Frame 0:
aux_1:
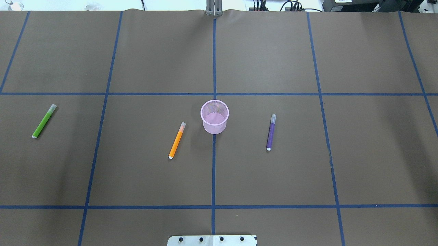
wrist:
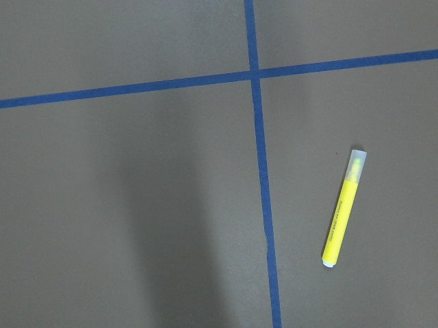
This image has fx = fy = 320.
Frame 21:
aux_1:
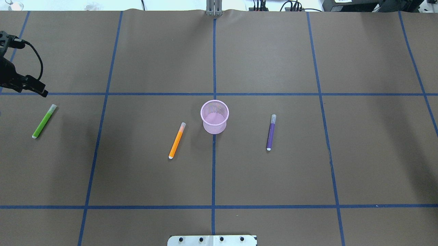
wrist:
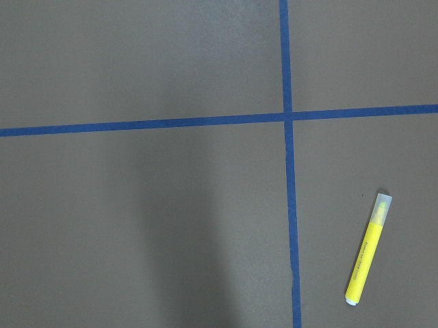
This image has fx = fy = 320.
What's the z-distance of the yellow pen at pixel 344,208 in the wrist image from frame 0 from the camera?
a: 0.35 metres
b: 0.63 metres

a

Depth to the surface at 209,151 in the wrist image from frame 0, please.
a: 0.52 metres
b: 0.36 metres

b

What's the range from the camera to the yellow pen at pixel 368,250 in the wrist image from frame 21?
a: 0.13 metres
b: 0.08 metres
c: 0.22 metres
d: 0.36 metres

d

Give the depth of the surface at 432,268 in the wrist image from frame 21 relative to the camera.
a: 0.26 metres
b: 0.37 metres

b

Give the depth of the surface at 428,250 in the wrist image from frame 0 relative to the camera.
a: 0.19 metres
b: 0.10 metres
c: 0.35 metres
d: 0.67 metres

c

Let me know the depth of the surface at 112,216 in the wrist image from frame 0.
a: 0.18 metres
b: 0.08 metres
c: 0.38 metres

c

